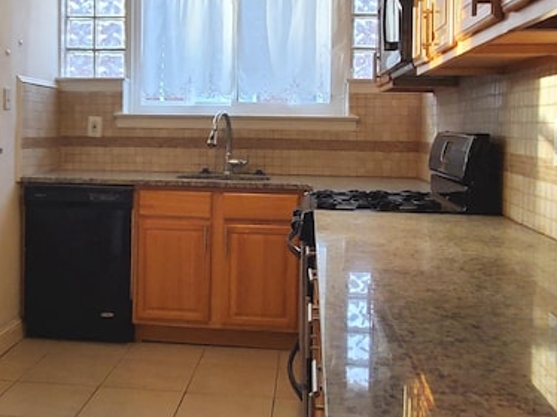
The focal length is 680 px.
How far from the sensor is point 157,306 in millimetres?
3609

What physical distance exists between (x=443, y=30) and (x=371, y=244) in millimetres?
609

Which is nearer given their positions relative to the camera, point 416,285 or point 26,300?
point 416,285

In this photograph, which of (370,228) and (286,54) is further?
(286,54)

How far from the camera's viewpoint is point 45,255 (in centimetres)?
357

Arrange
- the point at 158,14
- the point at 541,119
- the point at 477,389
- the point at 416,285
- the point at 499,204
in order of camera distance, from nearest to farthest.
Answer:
1. the point at 477,389
2. the point at 416,285
3. the point at 541,119
4. the point at 499,204
5. the point at 158,14

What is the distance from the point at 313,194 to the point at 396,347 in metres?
2.00

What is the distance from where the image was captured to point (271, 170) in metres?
4.05

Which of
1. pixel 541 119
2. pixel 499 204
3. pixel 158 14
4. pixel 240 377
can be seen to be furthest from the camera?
pixel 158 14

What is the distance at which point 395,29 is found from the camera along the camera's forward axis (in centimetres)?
257

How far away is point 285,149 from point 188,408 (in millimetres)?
1721

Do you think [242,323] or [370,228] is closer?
[370,228]

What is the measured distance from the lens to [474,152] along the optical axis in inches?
95.7

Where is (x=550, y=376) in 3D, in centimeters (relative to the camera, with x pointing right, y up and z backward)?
(34, -21, -93)

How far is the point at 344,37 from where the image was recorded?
3983 millimetres

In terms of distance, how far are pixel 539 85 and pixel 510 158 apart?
35cm

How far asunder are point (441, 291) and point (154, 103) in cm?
301

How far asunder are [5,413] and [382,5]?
7.53 feet

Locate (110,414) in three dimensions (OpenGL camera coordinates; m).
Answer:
(-0.67, -0.82, -2.75)

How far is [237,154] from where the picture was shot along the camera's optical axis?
403 cm

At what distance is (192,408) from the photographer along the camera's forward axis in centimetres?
286

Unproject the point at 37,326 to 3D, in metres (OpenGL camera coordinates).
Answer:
(-1.29, -0.64, -3.61)

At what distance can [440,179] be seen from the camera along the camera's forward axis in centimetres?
287
